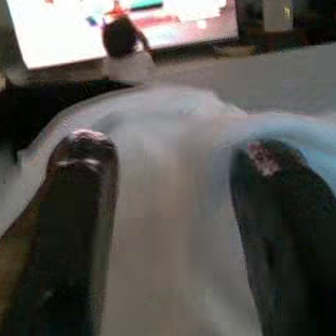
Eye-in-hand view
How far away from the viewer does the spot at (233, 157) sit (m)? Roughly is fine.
about 0.10 metres
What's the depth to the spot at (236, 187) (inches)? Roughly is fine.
about 4 inches
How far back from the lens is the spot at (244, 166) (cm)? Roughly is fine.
about 9 centimetres
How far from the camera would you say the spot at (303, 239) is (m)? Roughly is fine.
about 0.07 metres
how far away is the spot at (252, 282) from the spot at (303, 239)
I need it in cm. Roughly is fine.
about 2 centimetres
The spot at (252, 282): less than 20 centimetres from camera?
yes
